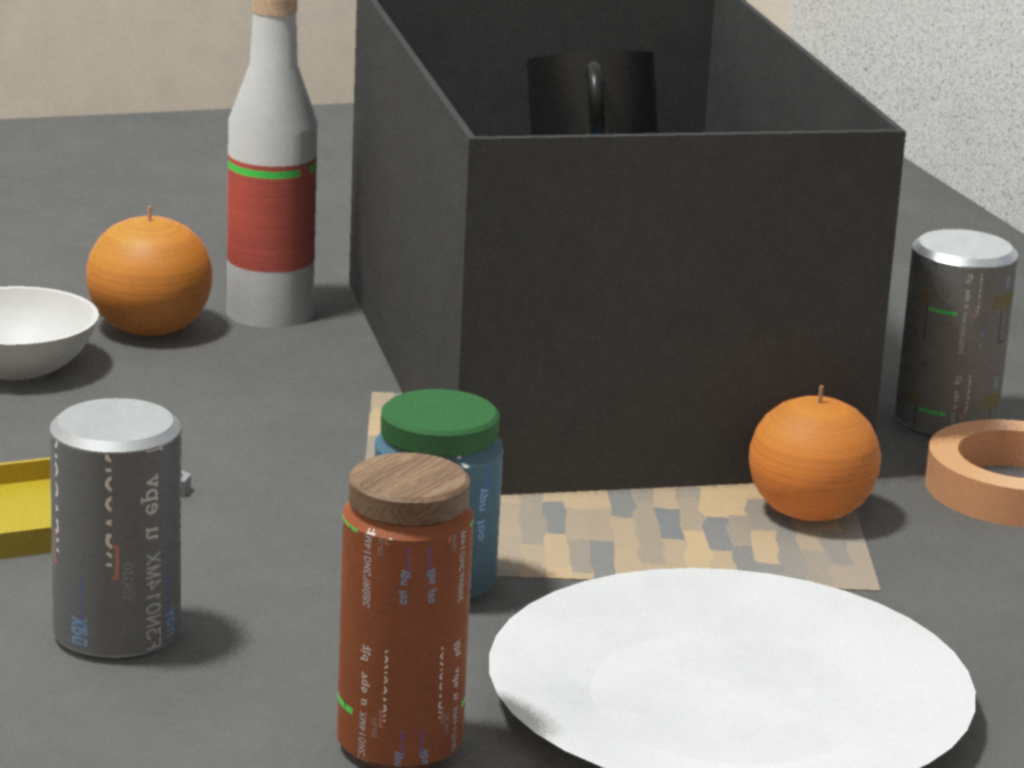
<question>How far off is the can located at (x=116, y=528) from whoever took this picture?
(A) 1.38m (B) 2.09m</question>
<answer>(A) 1.38m</answer>
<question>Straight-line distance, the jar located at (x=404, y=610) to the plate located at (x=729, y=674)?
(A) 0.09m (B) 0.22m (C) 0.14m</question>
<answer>(B) 0.22m</answer>
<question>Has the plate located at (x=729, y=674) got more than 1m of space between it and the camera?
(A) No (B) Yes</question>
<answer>(B) Yes</answer>
